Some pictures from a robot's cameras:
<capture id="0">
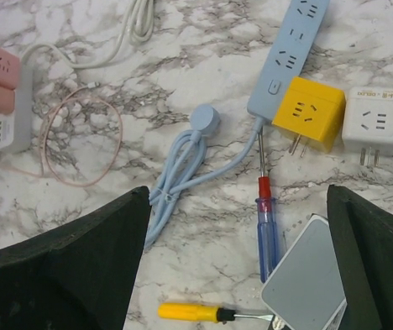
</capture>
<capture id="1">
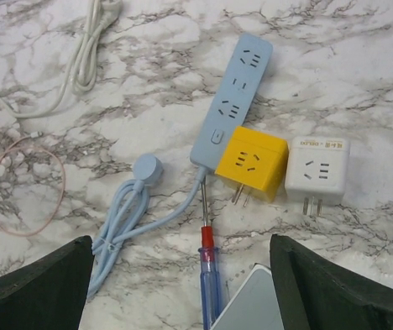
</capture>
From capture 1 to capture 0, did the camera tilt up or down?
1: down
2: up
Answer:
1
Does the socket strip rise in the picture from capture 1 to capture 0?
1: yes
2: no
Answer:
1
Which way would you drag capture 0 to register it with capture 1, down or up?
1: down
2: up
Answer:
1
